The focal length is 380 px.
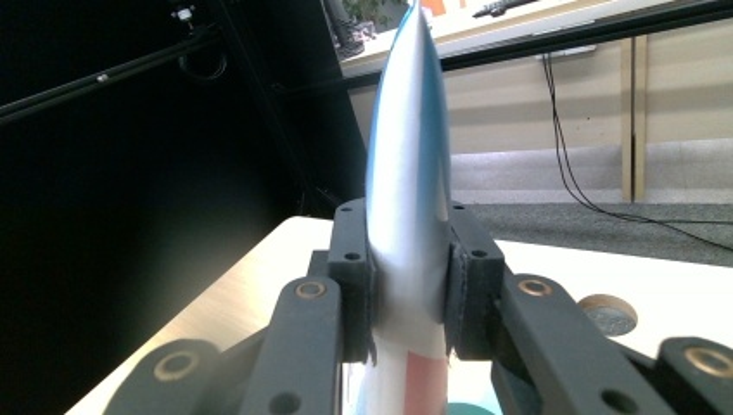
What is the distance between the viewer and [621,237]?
52.36 inches

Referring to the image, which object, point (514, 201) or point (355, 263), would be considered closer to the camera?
point (355, 263)

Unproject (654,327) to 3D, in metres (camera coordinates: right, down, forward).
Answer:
(0.249, 0.104, 0.322)

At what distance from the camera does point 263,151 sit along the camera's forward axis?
66.86 inches

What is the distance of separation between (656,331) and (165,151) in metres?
1.45

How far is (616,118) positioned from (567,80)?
0.21 metres

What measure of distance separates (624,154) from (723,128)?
25.9cm

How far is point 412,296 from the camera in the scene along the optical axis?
0.281 feet

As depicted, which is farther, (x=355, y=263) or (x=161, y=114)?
(x=161, y=114)

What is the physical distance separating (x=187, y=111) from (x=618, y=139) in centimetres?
157.1

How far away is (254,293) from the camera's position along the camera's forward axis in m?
0.57

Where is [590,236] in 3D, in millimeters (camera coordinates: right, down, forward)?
(834, 108, 1388)

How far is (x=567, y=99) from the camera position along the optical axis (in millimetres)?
1314

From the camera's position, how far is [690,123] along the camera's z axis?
3.864 feet

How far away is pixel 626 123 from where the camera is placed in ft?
4.16

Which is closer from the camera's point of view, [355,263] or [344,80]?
[355,263]

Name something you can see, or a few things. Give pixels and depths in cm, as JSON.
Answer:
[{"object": "tube", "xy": [408, 199], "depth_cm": 8.1}]

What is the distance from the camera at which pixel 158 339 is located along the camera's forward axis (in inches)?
21.82
